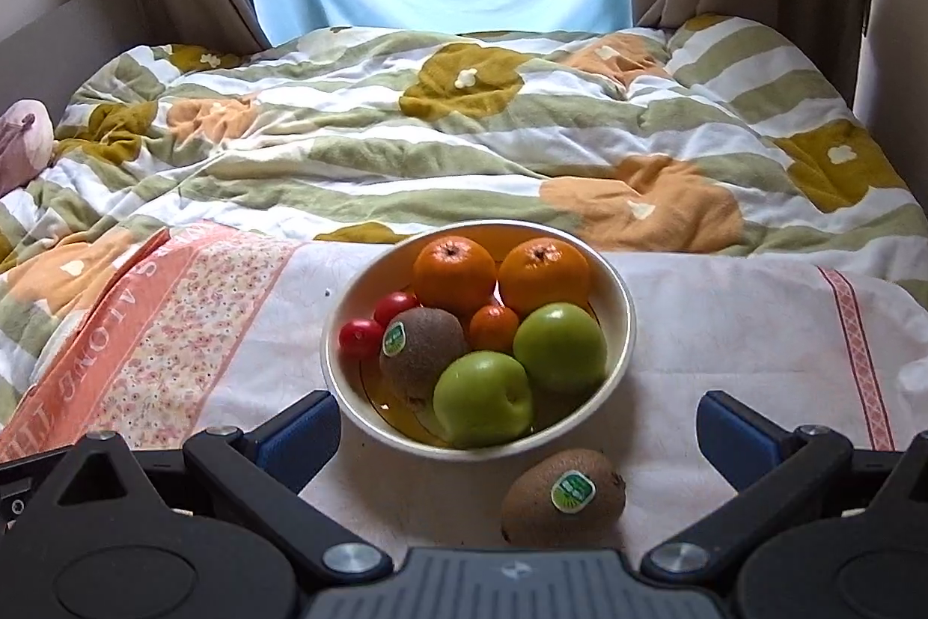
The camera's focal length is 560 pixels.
In this image, is the green fruit at (483, 393) narrower than 8 cm?
A. No
B. Yes
B

When you look at this photo, can you tell me which of the two, the bowl at (387, 275) or the kiwi at (566, 501), is positioned farther away from the camera that took it?
A. the kiwi
B. the bowl
B

Straight-line distance, the bowl at (387, 275) to the green fruit at (483, 393)?
A. 15.1 cm
B. 8.7 cm
A

